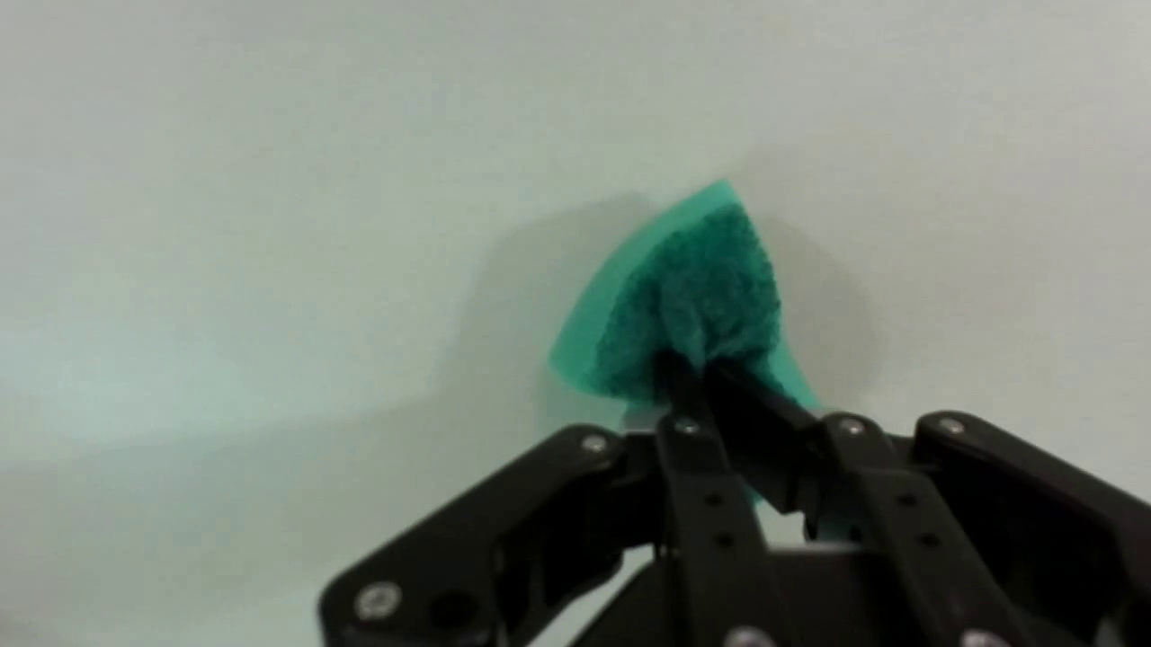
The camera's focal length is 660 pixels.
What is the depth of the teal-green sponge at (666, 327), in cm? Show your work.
Physical span ≈ 6.2 cm
Opposite edges: (550, 365), (779, 291)
Apparent span = sqrt((779 - 550)^2 + (365 - 291)^2) = 241 px
Depth = focal length * physical span / apparent span = 660 * 6.2 / 241 = 17.0 cm
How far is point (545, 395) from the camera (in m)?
0.18
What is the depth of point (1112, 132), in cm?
17.7
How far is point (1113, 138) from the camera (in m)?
0.18
